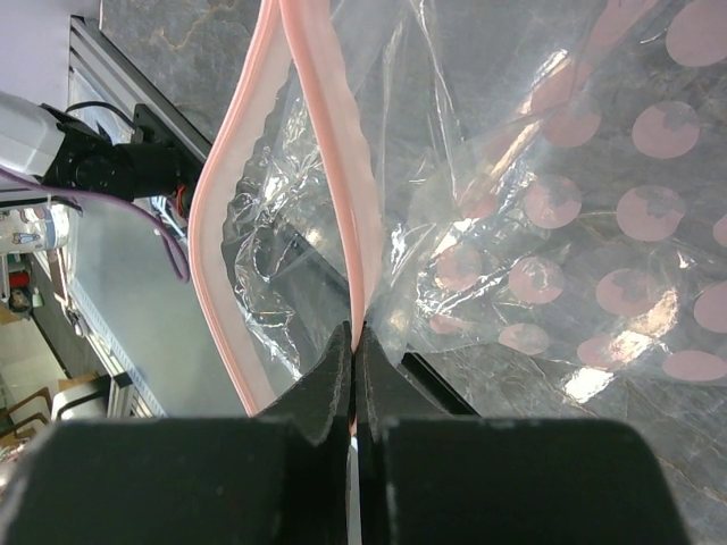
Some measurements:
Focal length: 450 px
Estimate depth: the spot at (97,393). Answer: The camera sees the spot at (97,393) at a depth of 281.6 centimeters.
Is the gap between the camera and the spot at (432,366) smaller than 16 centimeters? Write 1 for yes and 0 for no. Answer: 0
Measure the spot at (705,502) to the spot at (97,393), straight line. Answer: The 3D distance between the spot at (705,502) and the spot at (97,393) comes to 324.0 centimeters.
